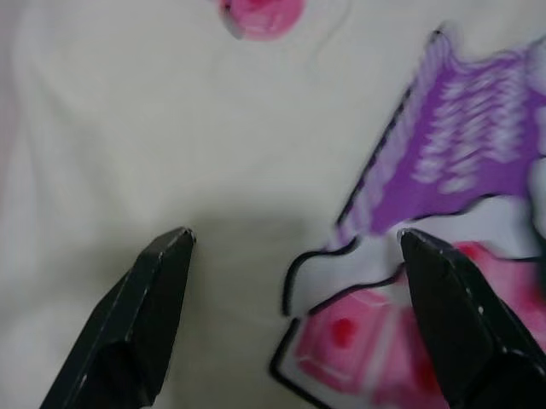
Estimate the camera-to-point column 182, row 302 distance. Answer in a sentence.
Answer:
Point column 182, row 302 lies at roughly 99mm from the camera.
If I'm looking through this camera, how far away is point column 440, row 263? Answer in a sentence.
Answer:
The distance from the camera to point column 440, row 263 is 86mm.
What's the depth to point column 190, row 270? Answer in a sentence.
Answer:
From where the picture was taken, point column 190, row 270 is about 116mm away.
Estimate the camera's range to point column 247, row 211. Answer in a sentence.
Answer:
In this image, the depth of point column 247, row 211 is roughly 125mm.
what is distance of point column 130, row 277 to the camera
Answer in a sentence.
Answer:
Point column 130, row 277 appears at a camera distance of 78mm.
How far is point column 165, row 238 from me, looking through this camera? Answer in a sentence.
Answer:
Along the camera's viewing axis, point column 165, row 238 is 98mm out.
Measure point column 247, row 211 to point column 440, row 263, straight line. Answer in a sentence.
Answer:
Between point column 247, row 211 and point column 440, row 263, the distance is 66mm.
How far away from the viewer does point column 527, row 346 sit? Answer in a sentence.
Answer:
The distance from the camera to point column 527, row 346 is 65mm.
